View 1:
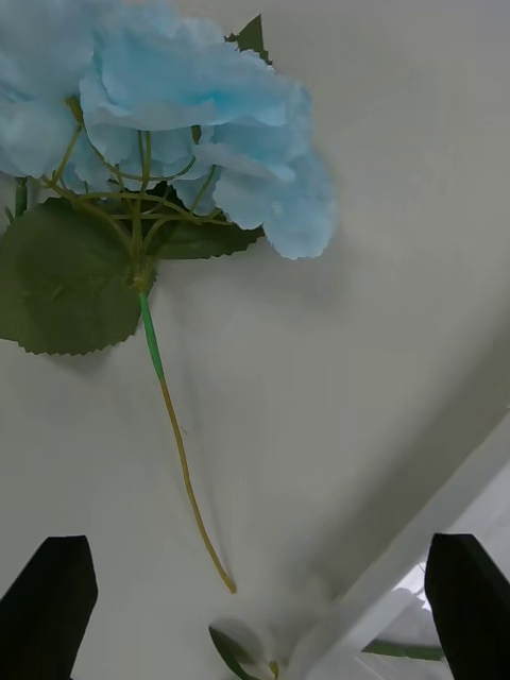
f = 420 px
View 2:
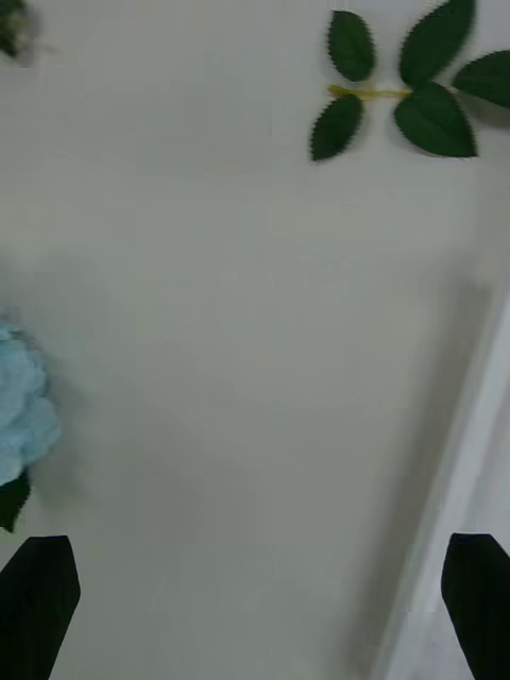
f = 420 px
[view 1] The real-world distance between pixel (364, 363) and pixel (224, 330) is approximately 7.6 cm.
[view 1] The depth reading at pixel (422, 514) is 19.8 cm.
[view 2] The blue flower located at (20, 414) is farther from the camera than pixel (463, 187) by 7.0 cm.
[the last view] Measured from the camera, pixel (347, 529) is 29.1 cm away.
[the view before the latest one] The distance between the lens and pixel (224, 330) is 22.9 cm.
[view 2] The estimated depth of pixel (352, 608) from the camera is 29.2 cm.
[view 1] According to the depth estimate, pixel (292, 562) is 24.7 cm from the camera.
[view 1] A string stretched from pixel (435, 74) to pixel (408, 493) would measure 20.1 cm.
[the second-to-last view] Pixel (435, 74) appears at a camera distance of 17.9 cm.
